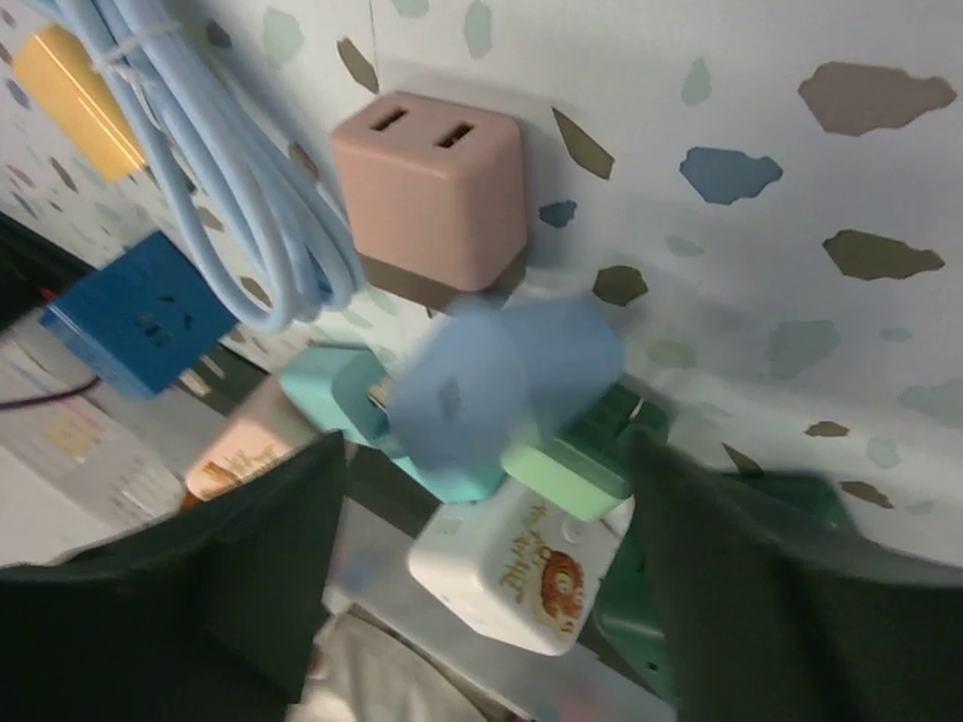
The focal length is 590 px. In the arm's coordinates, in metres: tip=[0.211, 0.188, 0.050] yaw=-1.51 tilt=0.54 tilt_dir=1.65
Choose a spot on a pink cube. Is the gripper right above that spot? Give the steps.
Pink cube: pixel (432, 173)
Going straight down, the gripper lands at: (568, 328)
Gap right in the picture ≈ -0.022 m
Gap up in the picture ≈ 0.059 m
Picture right, in the arm's axes = (cos(yaw), sin(yaw)) = (cos(-1.51), sin(-1.51)) = (0.061, -0.998)
Picture up, in the arm's axes = (-sin(yaw), cos(yaw)) = (0.998, 0.061)
Move = gap right × picture right + gap up × picture up = -0.022 × (0.061, -0.998) + 0.059 × (0.998, 0.061) = (0.058, 0.026) m
Goal = tip + move = (0.211, 0.188) + (0.058, 0.026) = (0.269, 0.214) m
Distance to move = √(0.058² + 0.026²) = 0.064 m
Lined up (within 0.02 m)? 0.064 ≥ 0.02, so no
